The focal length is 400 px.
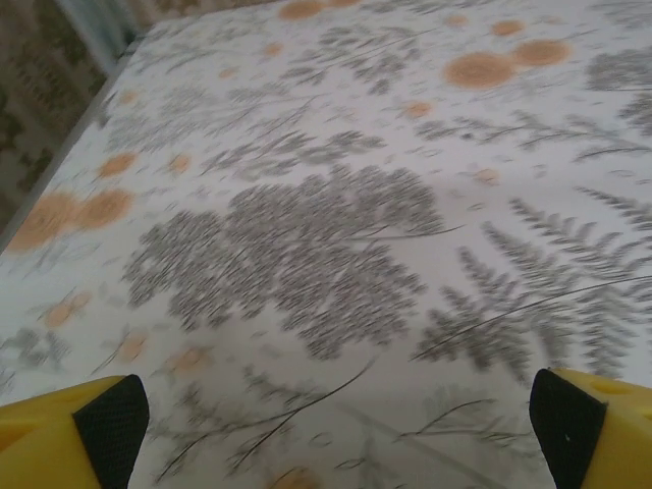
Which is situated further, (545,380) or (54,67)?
(54,67)

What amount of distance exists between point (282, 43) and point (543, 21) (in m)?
0.19

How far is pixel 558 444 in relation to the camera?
82 mm

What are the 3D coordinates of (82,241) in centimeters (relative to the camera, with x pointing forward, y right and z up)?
(21.6, -13.6, 0.2)

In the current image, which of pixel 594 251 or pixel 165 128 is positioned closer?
pixel 594 251

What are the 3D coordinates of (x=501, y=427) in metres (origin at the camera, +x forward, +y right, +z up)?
(0.129, 0.056, -0.060)

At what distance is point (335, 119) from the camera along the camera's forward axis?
243mm

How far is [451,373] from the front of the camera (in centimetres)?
14.2

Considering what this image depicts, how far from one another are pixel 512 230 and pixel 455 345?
0.200 ft

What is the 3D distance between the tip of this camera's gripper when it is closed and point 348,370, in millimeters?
57

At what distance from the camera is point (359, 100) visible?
0.25 m

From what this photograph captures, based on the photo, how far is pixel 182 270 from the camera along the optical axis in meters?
0.19

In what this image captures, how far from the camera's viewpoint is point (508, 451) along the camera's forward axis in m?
0.12

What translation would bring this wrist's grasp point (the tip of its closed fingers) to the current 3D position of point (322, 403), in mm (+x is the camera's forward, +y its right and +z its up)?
(49, -4, -23)

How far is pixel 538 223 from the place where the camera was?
173mm

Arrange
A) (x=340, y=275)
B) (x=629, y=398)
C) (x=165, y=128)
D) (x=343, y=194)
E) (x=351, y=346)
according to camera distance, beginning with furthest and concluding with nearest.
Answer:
1. (x=165, y=128)
2. (x=343, y=194)
3. (x=340, y=275)
4. (x=351, y=346)
5. (x=629, y=398)

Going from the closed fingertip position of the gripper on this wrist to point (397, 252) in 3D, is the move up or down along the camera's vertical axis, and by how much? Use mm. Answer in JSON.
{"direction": "up", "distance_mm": 31}

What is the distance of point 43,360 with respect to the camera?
6.88 inches

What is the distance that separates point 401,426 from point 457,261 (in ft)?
0.23

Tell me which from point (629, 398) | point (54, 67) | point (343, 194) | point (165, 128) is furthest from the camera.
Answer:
point (54, 67)

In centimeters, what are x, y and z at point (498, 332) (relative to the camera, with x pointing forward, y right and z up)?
(14.8, 6.3, -3.3)

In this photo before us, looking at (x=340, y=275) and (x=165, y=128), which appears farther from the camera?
(x=165, y=128)

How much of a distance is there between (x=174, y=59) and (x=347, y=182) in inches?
8.81

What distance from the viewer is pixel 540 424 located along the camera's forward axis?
0.09 m

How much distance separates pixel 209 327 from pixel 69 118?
0.33 m

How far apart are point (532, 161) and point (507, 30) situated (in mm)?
132

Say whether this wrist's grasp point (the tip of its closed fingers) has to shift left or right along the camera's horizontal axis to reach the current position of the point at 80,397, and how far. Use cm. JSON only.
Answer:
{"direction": "left", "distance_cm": 5.1}
